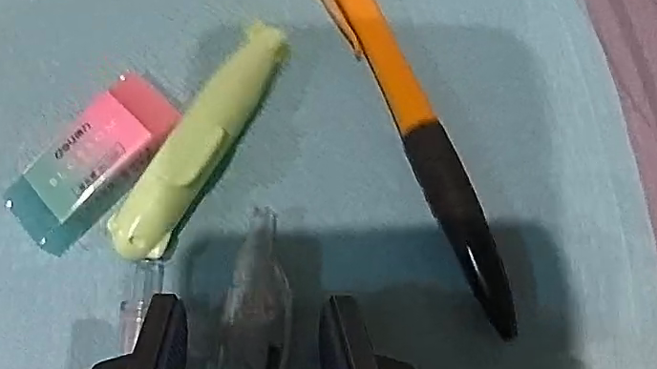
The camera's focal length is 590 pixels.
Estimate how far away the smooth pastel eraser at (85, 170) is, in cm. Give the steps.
Physical span ≈ 4.9 cm
Endpoints: (26, 232), (163, 91)
Span in the image = √((163 − 26)² + (232 − 91)²) = 197 px
Depth = focal length × physical span / span in the image = 590 × 4.9 / 197 = 14.7 cm
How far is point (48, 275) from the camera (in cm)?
14.2
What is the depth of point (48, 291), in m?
0.140
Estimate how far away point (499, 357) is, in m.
0.119
